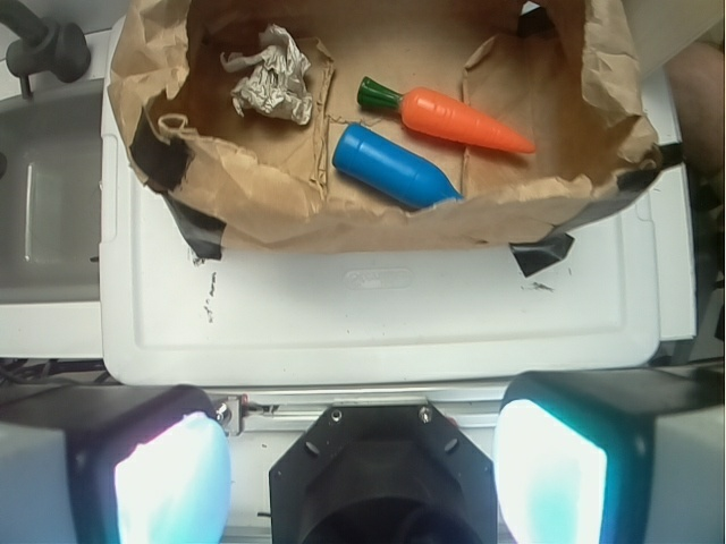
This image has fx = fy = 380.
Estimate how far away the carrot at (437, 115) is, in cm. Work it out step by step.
Physical size ≈ 12.6 cm
Opposite edges: (358, 89), (533, 147)
Apparent size = √((533 - 358)² + (147 - 89)²) = 184 px
Depth = focal length × physical size / apparent size = 380 × 12.6 / 184 = 26.0 cm
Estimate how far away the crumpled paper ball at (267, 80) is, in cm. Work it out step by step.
Physical size ≈ 5.5 cm
Opposite edges: (232, 91), (309, 69)
Apparent size = √((309 - 232)² + (91 - 69)²) = 80 px
Depth = focal length × physical size / apparent size = 380 × 5.5 / 80 = 26.1 cm
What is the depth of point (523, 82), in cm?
26.6
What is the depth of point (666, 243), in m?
0.264
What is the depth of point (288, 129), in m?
0.269
